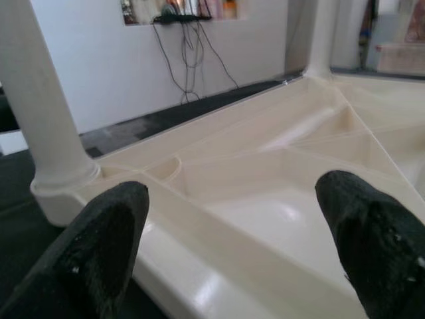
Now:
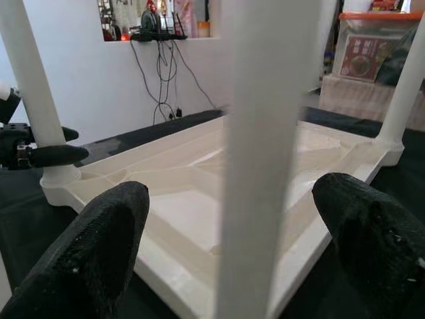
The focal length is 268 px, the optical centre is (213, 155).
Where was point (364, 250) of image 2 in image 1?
on the gripper
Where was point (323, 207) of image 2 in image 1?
on the gripper
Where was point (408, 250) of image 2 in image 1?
on the gripper
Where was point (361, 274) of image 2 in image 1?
on the gripper
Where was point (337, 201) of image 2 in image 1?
on the gripper
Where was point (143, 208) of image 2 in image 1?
on the gripper
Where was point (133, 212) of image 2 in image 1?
on the gripper
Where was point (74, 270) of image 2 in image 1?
on the gripper
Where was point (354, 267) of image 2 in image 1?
on the gripper
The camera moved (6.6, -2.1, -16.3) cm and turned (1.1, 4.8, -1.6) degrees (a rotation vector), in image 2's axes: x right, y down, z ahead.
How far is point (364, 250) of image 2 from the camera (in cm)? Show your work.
In image 1: it moves with the camera, so can't triangulate
Depth ~ 7.2 cm
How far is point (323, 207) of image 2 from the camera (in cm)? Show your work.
In image 1: it moves with the camera, so can't triangulate
Depth ~ 9.5 cm
